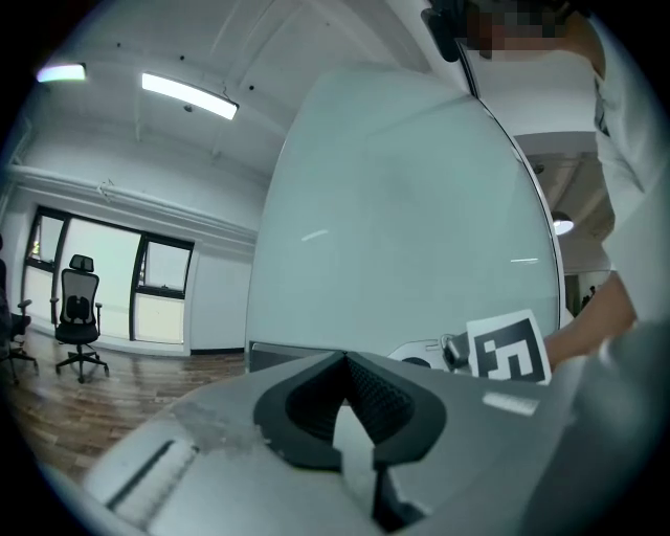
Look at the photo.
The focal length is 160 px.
camera depth of the surface at (207, 284) (feet) = 6.3
real distance the surface at (250, 204) to the surface at (220, 272) (feet) = 4.0
3D dist the surface at (206, 366) to the surface at (207, 284) (feet) = 3.7
